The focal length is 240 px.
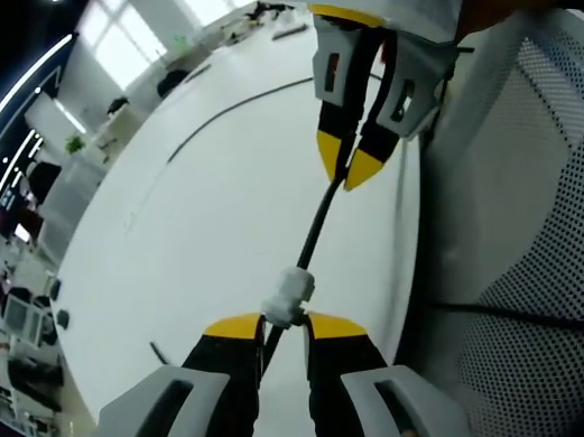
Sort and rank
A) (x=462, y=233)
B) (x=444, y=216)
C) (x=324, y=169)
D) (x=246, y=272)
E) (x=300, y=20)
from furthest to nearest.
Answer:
1. (x=300, y=20)
2. (x=324, y=169)
3. (x=246, y=272)
4. (x=444, y=216)
5. (x=462, y=233)

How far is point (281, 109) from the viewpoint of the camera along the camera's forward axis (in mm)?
444

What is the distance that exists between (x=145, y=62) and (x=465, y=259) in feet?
12.53

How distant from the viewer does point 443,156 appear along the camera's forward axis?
0.23 metres

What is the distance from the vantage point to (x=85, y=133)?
3583mm

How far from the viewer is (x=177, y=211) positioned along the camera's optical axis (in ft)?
1.34

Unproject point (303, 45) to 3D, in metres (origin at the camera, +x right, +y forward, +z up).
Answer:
(0.043, 0.635, 0.572)

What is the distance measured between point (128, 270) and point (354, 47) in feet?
1.66

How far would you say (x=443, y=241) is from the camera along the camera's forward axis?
20.0 cm

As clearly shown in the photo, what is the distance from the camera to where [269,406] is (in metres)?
0.18

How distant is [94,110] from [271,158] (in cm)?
544.1

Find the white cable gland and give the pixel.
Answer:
[288, 293]

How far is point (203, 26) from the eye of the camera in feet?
5.96

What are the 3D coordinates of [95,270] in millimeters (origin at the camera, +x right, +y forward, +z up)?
(-516, 459, -147)

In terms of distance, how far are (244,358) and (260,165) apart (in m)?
0.33

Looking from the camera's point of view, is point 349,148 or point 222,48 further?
point 222,48

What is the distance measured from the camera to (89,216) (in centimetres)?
69.0

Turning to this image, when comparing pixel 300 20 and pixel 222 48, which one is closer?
pixel 300 20
